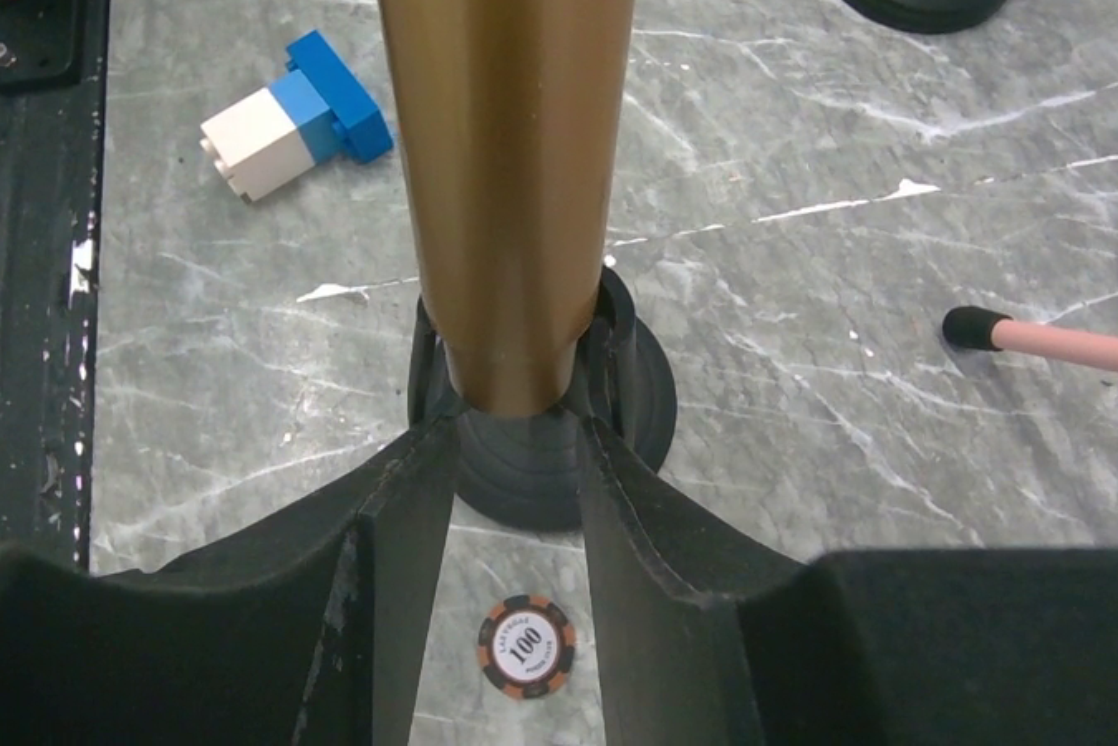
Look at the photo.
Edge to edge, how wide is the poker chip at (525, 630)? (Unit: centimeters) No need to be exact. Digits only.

4

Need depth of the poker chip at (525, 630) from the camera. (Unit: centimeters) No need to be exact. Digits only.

30

